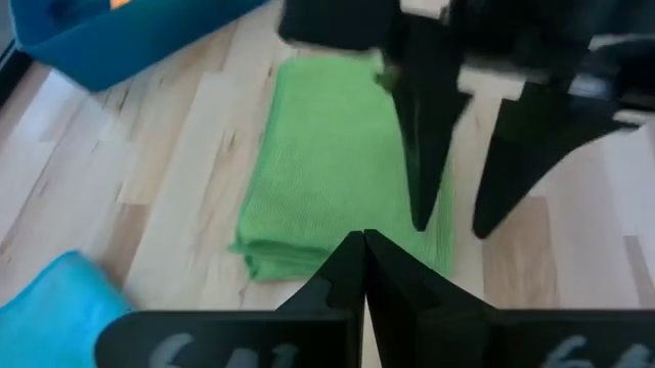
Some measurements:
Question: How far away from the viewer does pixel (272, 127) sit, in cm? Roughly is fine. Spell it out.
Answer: Thirty centimetres

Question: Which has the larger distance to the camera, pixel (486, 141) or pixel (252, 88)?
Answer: Pixel (252, 88)

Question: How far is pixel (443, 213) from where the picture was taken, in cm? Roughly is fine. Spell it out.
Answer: Twenty-four centimetres

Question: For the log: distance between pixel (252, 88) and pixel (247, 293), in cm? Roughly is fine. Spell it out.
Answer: Nineteen centimetres

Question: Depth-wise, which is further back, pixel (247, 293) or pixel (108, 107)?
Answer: Pixel (108, 107)

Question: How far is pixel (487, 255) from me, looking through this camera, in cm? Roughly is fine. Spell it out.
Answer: Twenty-three centimetres

